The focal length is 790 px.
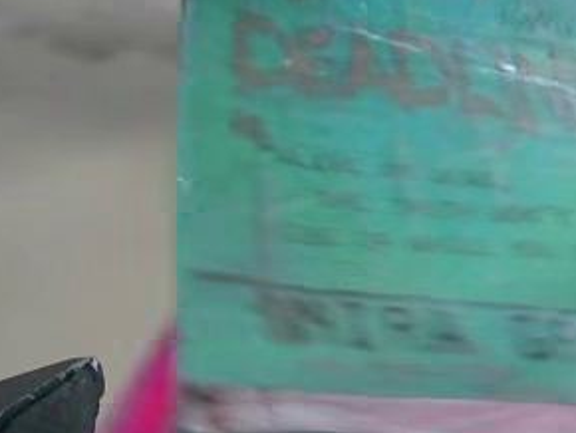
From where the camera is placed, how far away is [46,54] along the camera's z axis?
313 millimetres

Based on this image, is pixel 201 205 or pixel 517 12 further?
pixel 517 12

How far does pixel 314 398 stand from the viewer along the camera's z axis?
0.548 feet

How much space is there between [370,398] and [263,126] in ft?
0.281

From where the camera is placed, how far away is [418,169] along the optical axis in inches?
8.51

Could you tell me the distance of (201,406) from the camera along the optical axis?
16.3cm

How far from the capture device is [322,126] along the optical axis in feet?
0.732

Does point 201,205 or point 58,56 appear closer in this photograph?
point 201,205

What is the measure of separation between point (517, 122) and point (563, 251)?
50mm

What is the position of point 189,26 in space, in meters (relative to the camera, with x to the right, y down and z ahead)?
(-0.030, -0.057, 0.245)

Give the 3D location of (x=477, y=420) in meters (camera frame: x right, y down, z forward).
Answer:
(0.042, 0.045, 0.169)

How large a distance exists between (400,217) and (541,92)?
77 millimetres

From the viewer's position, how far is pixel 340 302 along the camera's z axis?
0.183m

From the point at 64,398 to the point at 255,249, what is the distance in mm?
107

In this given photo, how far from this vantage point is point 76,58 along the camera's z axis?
12.27 inches

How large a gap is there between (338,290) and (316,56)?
0.289ft

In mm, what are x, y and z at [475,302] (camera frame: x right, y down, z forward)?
(45, 21, 188)

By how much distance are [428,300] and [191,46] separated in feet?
0.351

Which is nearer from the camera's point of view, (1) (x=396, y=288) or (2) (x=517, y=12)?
(1) (x=396, y=288)

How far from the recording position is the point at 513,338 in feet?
0.599

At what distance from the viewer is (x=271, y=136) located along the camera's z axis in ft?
0.712
